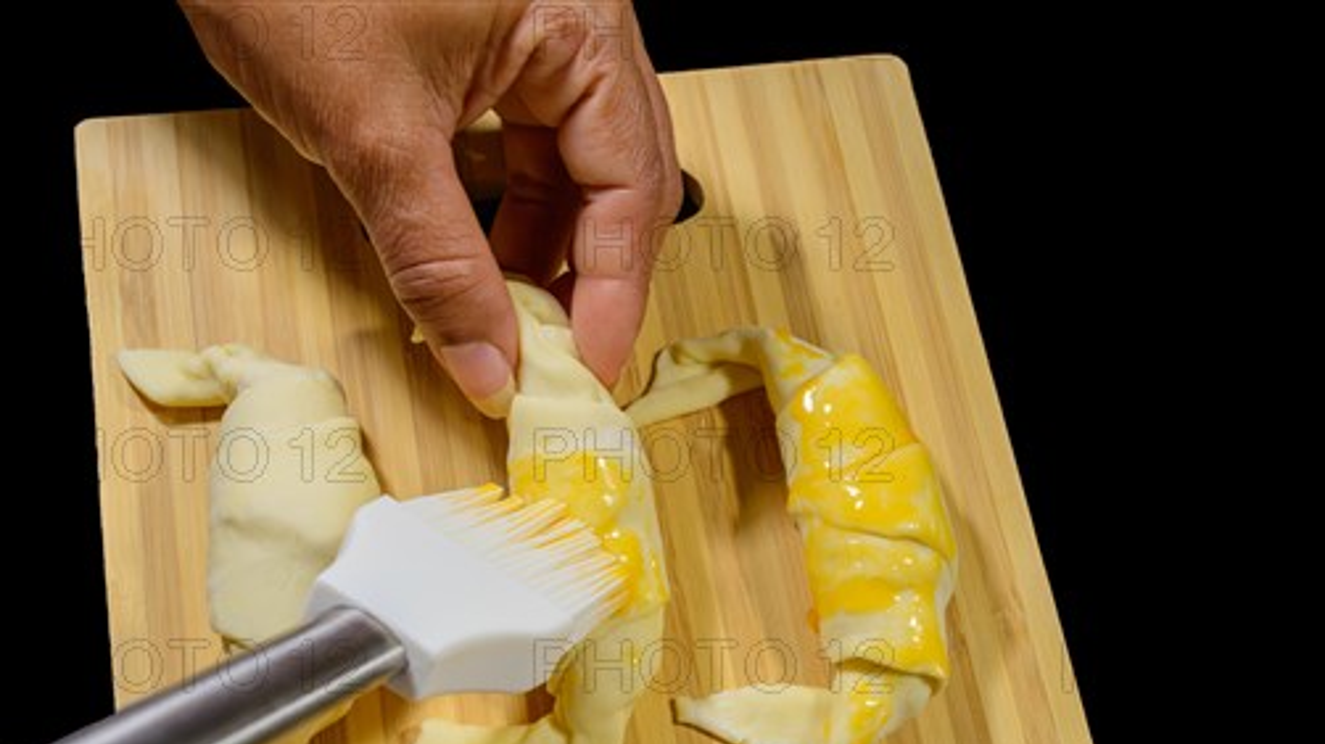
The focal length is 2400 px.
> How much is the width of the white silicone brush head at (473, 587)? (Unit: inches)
1.8 in or so.
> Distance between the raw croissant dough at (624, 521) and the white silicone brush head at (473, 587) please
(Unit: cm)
About 8.5 cm.
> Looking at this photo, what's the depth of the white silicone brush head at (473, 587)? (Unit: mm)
It's 531 mm away.
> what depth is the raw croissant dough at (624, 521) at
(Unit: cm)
Somewhere near 61.1 cm.
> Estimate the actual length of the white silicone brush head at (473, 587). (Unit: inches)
Roughly 2.7 in.
